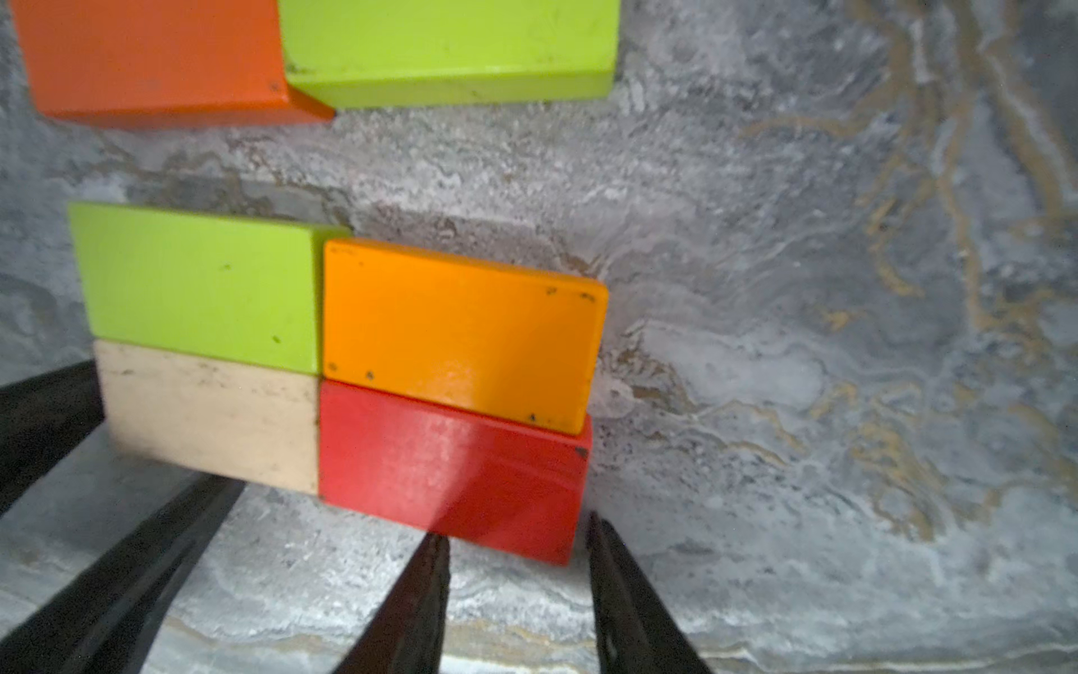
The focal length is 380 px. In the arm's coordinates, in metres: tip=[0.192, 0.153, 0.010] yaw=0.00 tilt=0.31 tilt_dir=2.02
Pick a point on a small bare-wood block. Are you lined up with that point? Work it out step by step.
Small bare-wood block: pixel (222, 417)
Going straight down, the gripper lands at: (527, 532)
Offset right in the picture ≈ -0.070 m
Offset up in the picture ≈ 0.032 m
Picture right, in the arm's axes = (cos(yaw), sin(yaw)) = (cos(0.00), sin(0.00)) = (1.000, 0.000)
Picture up, in the arm's axes = (-sin(yaw), cos(yaw)) = (0.000, 1.000)
Move = offset right × picture right + offset up × picture up = -0.070 × (1.000, 0.000) + 0.032 × (0.000, 1.000) = (-0.070, 0.032) m
Goal = tip + move = (0.192, 0.153) + (-0.070, 0.032) = (0.122, 0.185) m
Length of the move = √((-0.070)² + 0.032²) = 0.077 m
Lined up (within 0.02 m)? 0.077 ≥ 0.02, so no
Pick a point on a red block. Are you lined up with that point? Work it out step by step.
Red block: pixel (469, 476)
Going straight down, the gripper lands at: (527, 532)
Offset right in the picture ≈ -0.011 m
Offset up in the picture ≈ 0.024 m
Picture right, in the arm's axes = (cos(yaw), sin(yaw)) = (cos(0.00), sin(0.00)) = (1.000, 0.000)
Picture up, in the arm's axes = (-sin(yaw), cos(yaw)) = (0.000, 1.000)
Move = offset right × picture right + offset up × picture up = -0.011 × (1.000, 0.000) + 0.024 × (0.000, 1.000) = (-0.011, 0.024) m
Goal = tip + move = (0.192, 0.153) + (-0.011, 0.024) = (0.181, 0.177) m
Length of the move = √((-0.011)² + 0.024²) = 0.026 m
Lined up (within 0.02 m)? 0.026 ≥ 0.02, so no
